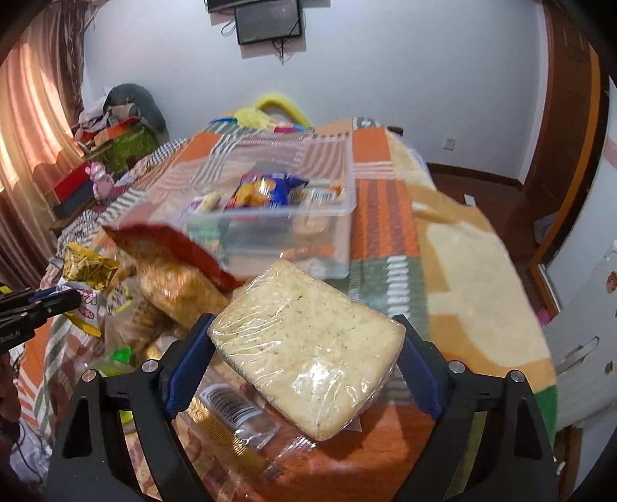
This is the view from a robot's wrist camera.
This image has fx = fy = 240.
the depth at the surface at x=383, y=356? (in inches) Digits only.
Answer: 3.0
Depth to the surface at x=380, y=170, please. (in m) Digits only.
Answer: 0.461
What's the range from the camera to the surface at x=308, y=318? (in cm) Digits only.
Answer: 9.1
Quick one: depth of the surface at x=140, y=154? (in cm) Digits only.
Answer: 130.4
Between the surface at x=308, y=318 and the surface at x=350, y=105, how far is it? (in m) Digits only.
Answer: 1.592
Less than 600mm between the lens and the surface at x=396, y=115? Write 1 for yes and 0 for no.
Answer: 0
